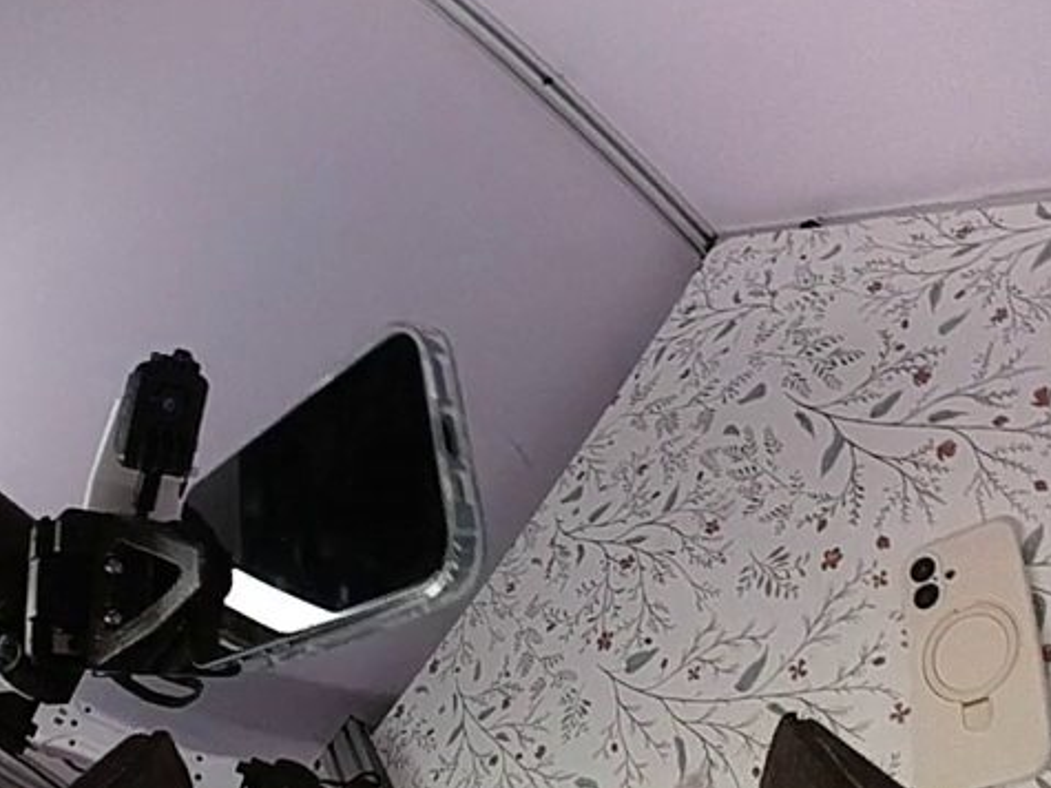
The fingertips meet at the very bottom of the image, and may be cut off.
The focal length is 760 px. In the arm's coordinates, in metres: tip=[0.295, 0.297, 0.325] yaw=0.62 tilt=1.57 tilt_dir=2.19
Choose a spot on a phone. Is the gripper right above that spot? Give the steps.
Phone: pixel (981, 729)
Going straight down, the gripper lands: below the image
Offset right in the image ≈ 0.026 m
Offset up in the image ≈ 0.122 m
Image right, in the arm's axes = (cos(yaw), sin(yaw)) = (cos(0.62), sin(0.62)) = (0.814, 0.581)
Image up, in the arm's axes = (-sin(yaw), cos(yaw)) = (-0.581, 0.814)
Move = offset right × image right + offset up × image up = 0.026 × (0.814, 0.581) + 0.122 × (-0.581, 0.814) = (-0.050, 0.114) m
New position = tip + move = (0.295, 0.297) + (-0.050, 0.114) = (0.245, 0.411) m
Length of the move = √((-0.050)² + 0.114²) = 0.124 m
Lined up (within 0.02 m)? 0.124 ≥ 0.02, so no
